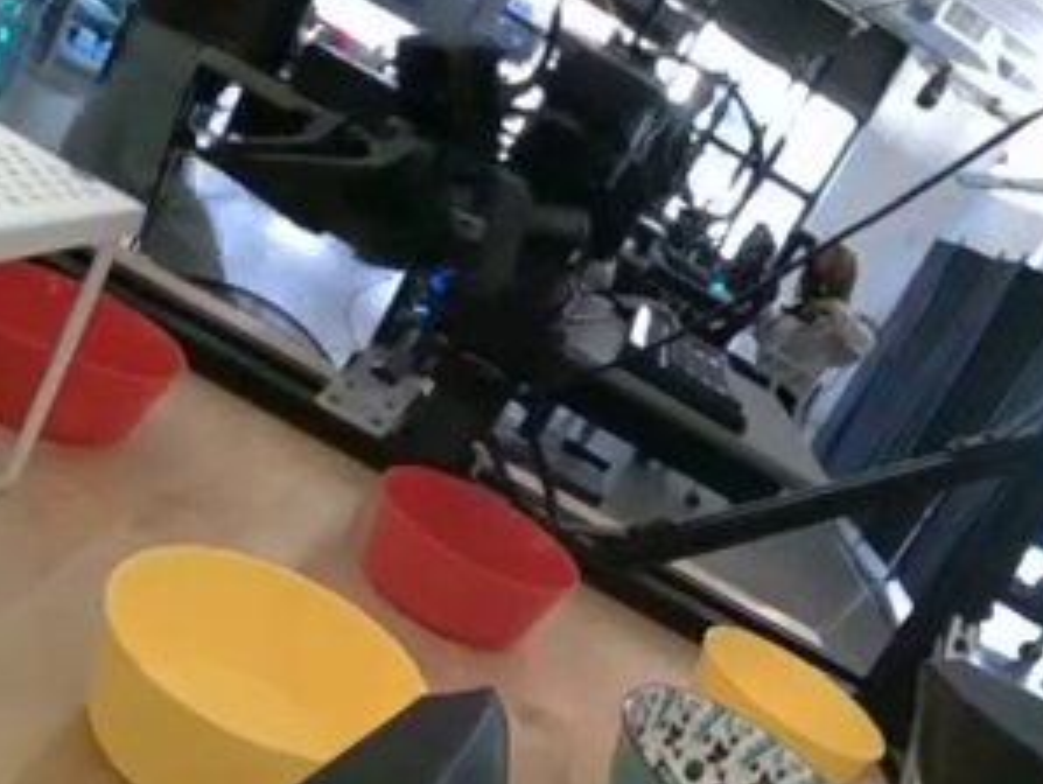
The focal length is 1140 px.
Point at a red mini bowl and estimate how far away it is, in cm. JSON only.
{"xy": [467, 603], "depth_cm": 56.3}
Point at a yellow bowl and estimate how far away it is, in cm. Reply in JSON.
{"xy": [257, 673], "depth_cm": 42.3}
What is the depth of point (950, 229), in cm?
506.8
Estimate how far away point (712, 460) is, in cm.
118.4
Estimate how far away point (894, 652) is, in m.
0.790
